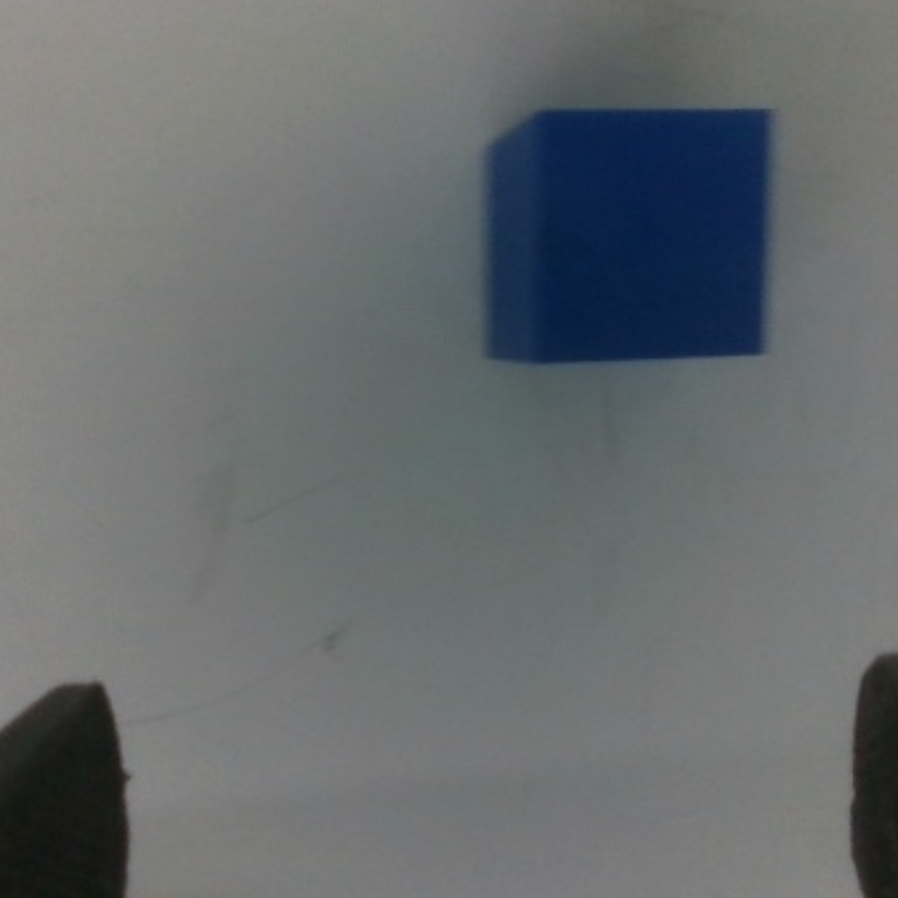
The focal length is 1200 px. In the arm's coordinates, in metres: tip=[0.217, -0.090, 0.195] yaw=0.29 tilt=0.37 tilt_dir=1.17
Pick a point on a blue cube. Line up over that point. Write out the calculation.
Blue cube: at (636, 235)
Going straight down, the gripper lands at: (307, 531)
Gap right in the image ≈ 0.060 m
Gap up in the image ≈ 0.065 m
Image right, in the arm's axes = (cos(yaw), sin(yaw)) = (cos(0.29), sin(0.29)) = (0.958, 0.286)
Image up, in the arm's axes = (-sin(yaw), cos(yaw)) = (-0.286, 0.958)
Move = gap right × image right + gap up × image up = 0.060 × (0.958, 0.286) + 0.065 × (-0.286, 0.958) = (0.039, 0.079) m
Goal = tip + move = (0.217, -0.090) + (0.039, 0.079) = (0.256, -0.011) m
Length of the move = √(0.039² + 0.079²) = 0.088 m
Lined up before the move (within 0.02 m)? 0.088 ≥ 0.02, so no
